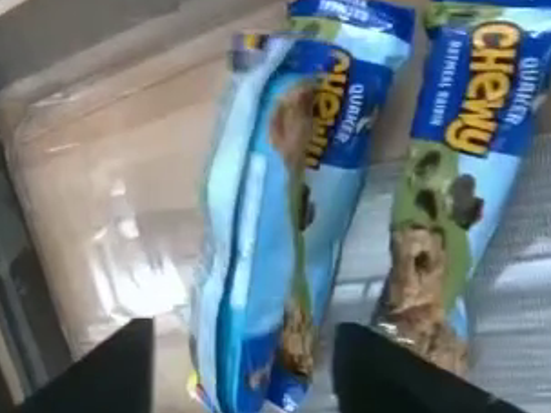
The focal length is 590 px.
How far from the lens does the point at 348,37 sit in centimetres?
17.2

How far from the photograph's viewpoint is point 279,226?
15.9cm

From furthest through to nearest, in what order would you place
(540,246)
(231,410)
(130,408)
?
(540,246)
(231,410)
(130,408)

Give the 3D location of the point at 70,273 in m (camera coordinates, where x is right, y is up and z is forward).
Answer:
(-0.091, -0.030, 0.251)

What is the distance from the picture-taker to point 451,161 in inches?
6.42

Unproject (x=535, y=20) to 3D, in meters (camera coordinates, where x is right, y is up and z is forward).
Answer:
(0.063, 0.045, 0.156)

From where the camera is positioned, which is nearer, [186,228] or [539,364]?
[539,364]

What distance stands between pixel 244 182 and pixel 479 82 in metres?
0.065

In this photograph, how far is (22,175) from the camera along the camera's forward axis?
0.250m

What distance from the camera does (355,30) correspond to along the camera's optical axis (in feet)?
0.565

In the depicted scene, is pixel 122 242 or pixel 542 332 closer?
pixel 542 332

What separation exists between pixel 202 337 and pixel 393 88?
0.095m

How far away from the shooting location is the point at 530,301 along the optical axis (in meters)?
0.187

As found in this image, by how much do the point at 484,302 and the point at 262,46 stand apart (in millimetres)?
105

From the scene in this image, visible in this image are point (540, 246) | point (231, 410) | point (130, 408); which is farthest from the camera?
point (540, 246)

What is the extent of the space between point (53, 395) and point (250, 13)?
157 millimetres

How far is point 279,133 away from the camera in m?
0.157

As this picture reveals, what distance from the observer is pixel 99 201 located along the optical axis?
0.238 metres

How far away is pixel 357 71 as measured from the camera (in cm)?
17.3

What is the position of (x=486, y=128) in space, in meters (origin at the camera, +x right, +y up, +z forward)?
(0.053, 0.020, 0.160)

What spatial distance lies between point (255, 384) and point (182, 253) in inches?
3.19

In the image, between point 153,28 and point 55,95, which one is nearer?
point 153,28

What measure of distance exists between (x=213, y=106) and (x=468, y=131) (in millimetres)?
88
